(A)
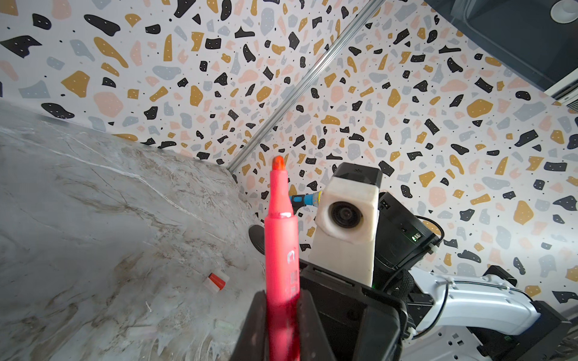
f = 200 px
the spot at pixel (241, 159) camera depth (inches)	36.6
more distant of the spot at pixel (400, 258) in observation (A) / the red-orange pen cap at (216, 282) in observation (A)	red-orange pen cap at (216, 282) in observation (A)
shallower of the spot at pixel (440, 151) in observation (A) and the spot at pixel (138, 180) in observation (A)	spot at pixel (138, 180) in observation (A)
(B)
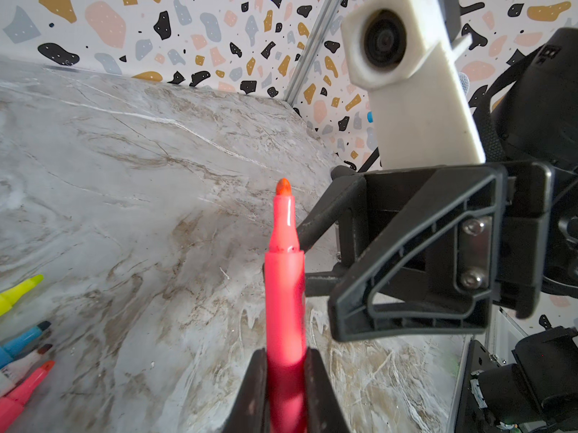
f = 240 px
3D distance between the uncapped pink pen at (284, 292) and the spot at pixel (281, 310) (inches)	0.2
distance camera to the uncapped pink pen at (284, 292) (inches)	3.3
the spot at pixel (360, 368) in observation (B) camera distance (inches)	11.7
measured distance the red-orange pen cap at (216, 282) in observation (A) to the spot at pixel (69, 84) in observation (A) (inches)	19.2
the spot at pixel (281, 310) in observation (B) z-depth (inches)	3.3
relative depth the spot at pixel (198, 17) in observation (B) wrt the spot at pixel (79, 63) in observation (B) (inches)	2.8
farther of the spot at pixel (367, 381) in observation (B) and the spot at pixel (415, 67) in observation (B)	spot at pixel (367, 381) in observation (B)
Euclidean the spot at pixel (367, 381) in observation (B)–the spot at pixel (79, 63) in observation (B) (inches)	25.4
